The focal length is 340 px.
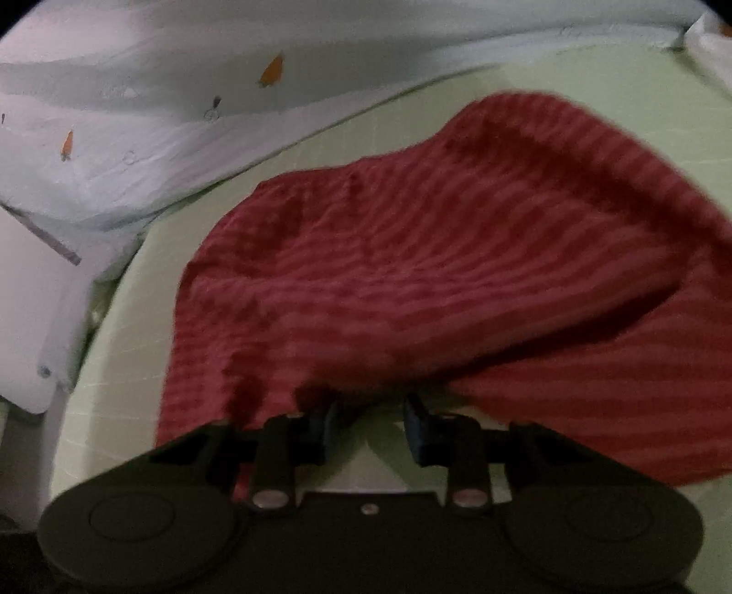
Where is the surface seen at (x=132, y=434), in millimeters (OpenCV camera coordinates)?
(-217, 105, 232)

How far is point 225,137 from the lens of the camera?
1.413 ft

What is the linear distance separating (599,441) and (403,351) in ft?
0.290

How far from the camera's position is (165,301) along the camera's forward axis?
32.5 cm

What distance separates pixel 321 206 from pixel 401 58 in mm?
292

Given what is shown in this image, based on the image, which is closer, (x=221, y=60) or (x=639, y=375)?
(x=639, y=375)

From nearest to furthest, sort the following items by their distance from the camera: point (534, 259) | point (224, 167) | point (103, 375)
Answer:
point (534, 259) → point (103, 375) → point (224, 167)

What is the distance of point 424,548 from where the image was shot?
0.043m

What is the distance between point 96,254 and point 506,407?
2.189ft

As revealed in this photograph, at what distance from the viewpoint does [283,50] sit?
1.175ft

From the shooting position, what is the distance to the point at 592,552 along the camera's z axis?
1.39 inches

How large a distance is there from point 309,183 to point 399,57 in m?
0.271

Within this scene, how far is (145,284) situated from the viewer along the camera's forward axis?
38.5 centimetres

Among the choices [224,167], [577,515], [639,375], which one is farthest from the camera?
[224,167]

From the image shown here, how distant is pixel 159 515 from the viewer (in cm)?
4.3

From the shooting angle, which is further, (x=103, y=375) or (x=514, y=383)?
(x=103, y=375)

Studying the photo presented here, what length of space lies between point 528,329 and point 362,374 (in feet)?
0.232

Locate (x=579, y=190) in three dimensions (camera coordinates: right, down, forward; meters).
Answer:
(0.115, -0.071, 0.157)

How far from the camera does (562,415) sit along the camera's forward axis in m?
0.116

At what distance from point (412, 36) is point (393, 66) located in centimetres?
5.4

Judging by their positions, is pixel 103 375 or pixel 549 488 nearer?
pixel 549 488

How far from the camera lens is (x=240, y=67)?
0.373 m

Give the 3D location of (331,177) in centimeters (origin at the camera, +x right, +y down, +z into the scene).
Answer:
(-3.7, -11.5, 26.5)
